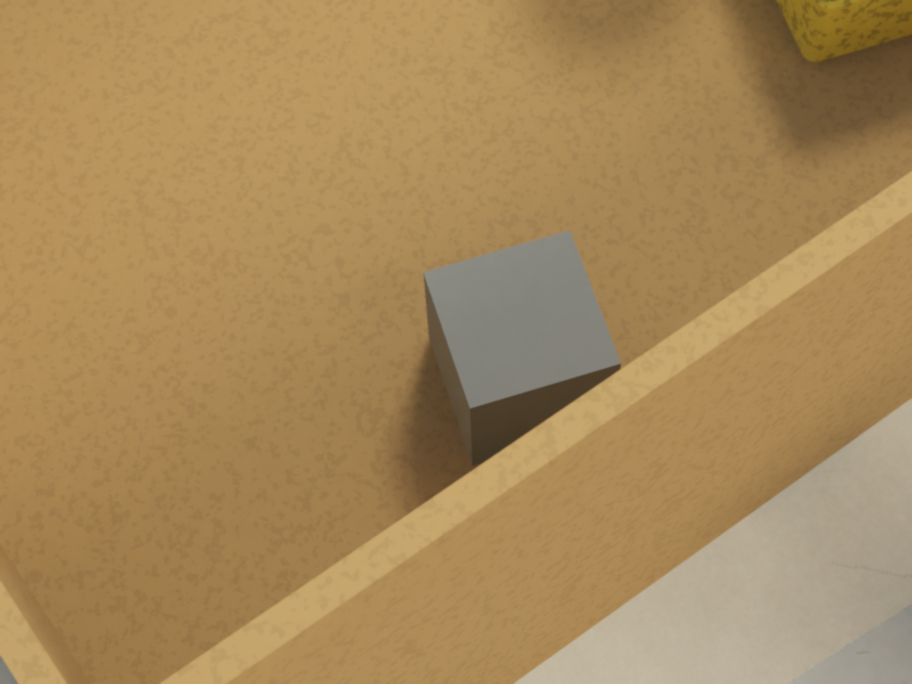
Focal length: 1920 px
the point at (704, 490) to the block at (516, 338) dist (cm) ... 5.2
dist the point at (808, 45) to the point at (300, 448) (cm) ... 15.3
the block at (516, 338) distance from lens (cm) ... 39.6
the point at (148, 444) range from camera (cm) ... 42.3
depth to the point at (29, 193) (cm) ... 45.0
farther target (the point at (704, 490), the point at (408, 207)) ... point at (408, 207)
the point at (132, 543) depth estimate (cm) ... 41.3
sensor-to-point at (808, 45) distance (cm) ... 45.3
